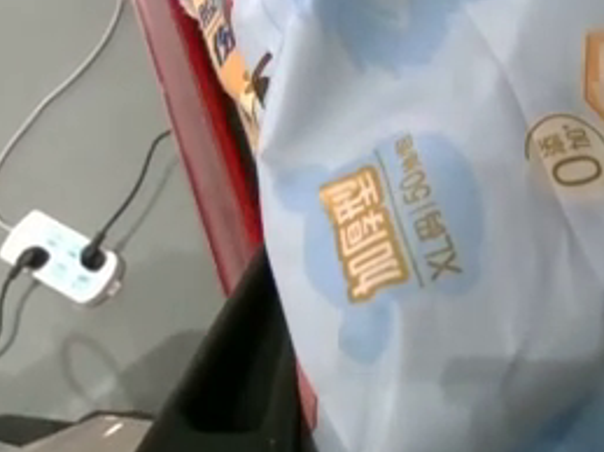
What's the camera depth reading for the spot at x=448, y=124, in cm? Around 8.6 cm.
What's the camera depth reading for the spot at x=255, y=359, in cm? Around 9.6 cm.
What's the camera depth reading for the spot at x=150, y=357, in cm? Around 117.3 cm.
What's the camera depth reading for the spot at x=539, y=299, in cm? Around 7.7 cm.
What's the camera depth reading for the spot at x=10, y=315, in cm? Around 125.8 cm.
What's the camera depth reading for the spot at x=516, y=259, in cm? Around 7.9 cm.
